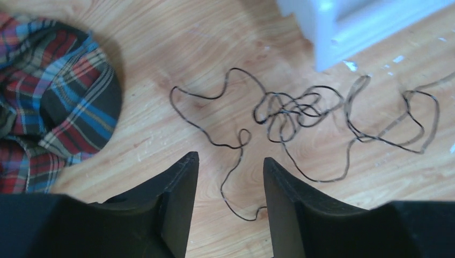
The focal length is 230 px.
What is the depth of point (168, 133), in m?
0.228
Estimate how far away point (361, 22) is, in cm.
15.7
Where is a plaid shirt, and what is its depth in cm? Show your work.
Location: (60, 93)
Endpoints: (60, 22), (60, 170)
Size in pixels = 170 - 22 = 148 px
Actual size ≈ 13.5 cm
Depth = focal length · actual size / size in pixels = 230 · 13.5 / 148 = 21.0 cm
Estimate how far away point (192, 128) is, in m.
0.226
